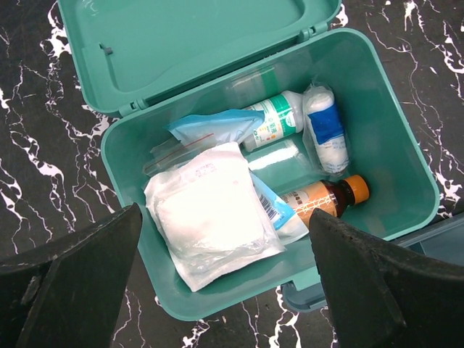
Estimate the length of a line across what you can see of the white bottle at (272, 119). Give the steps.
Actual span ≈ 4.3 cm
Edges: (264, 100), (280, 139)
Span in pixels = √((280 − 264)² + (139 − 100)²) = 42 px
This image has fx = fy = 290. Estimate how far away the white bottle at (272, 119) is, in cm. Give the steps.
Distance = focal length × actual span / span in pixels = 290 × 4.3 / 42 = 29.7 cm
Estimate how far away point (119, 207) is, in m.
0.333
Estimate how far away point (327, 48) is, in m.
0.224
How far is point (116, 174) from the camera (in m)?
0.211
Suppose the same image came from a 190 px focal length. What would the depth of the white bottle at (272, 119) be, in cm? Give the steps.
Distance = focal length × actual span / span in pixels = 190 × 4.3 / 42 = 19.5 cm
